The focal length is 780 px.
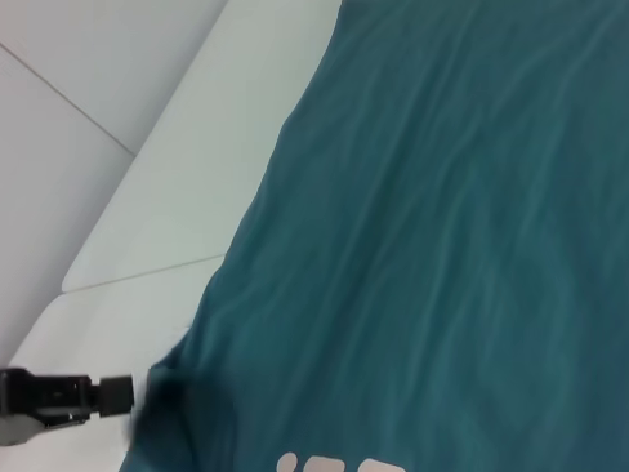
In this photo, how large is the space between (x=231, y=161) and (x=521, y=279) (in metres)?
0.420

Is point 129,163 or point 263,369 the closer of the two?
point 263,369

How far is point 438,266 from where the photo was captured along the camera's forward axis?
0.436m

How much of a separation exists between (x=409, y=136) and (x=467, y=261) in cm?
14.8

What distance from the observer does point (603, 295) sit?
345 mm

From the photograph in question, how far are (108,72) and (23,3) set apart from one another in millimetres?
125

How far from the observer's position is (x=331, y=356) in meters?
0.454

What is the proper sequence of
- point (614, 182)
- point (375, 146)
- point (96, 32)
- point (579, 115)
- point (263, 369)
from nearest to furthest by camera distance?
point (614, 182) < point (579, 115) < point (263, 369) < point (375, 146) < point (96, 32)

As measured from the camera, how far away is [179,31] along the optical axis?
1068 mm

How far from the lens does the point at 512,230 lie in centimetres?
41.2

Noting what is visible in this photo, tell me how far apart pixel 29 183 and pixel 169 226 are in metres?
0.247

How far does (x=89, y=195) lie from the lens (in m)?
0.963

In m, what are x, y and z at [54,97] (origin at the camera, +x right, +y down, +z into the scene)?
(-0.311, -0.166, 0.944)

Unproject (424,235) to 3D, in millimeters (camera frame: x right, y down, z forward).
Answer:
(66, 0, 464)

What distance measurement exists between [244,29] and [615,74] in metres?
0.643

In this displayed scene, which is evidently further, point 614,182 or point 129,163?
point 129,163

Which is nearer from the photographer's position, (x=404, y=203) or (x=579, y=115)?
(x=579, y=115)

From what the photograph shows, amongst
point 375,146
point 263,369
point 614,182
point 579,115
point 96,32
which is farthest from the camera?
point 96,32

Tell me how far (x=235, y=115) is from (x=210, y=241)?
7.84 inches

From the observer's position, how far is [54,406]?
472mm

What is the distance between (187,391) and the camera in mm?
534

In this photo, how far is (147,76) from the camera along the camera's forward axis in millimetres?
1029

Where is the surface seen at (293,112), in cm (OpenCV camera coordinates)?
(-1.9, -11.1, 69.9)
